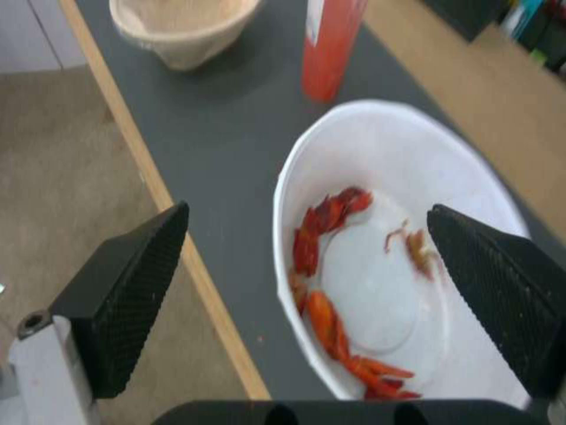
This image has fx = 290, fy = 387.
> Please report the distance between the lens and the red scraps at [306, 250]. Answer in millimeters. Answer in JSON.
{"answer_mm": 299}
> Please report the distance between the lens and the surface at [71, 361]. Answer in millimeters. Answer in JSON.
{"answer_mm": 61}
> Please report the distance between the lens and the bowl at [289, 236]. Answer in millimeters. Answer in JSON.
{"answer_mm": 302}
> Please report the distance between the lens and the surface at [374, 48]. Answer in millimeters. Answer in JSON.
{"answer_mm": 485}
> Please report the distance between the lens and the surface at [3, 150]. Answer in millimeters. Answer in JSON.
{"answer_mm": 1127}
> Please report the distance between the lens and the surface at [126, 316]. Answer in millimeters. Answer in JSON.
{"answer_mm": 76}
